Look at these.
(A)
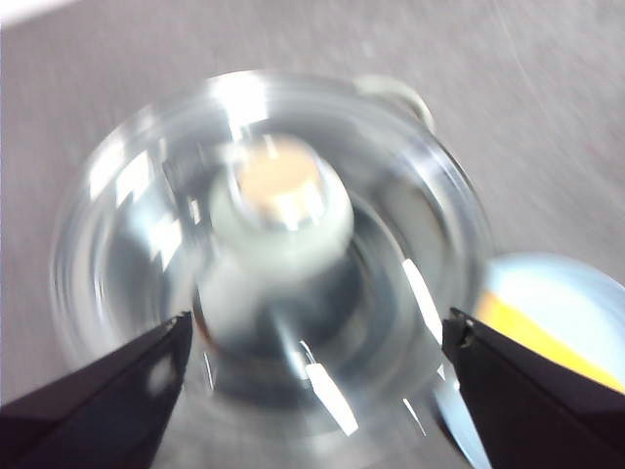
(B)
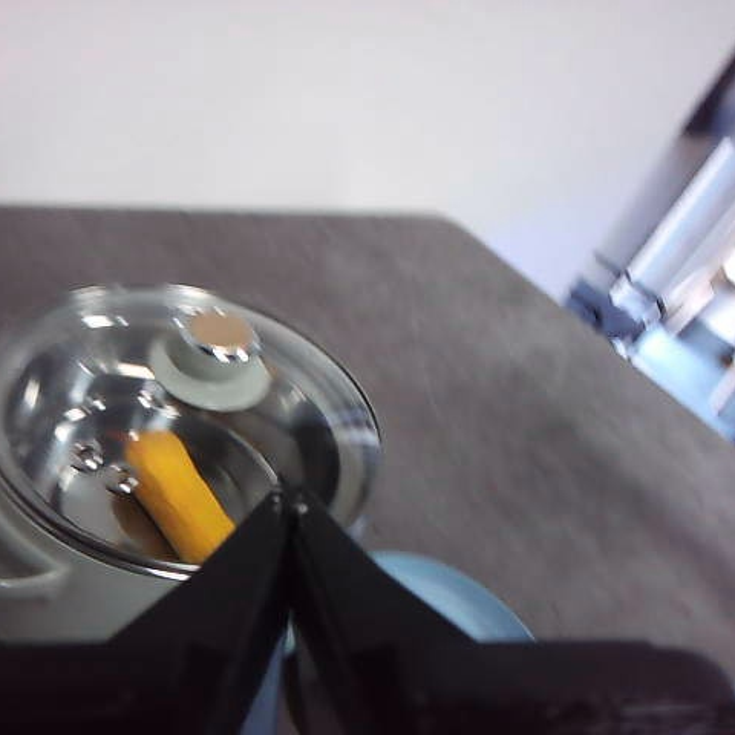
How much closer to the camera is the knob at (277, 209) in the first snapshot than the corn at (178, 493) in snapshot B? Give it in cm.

23.9

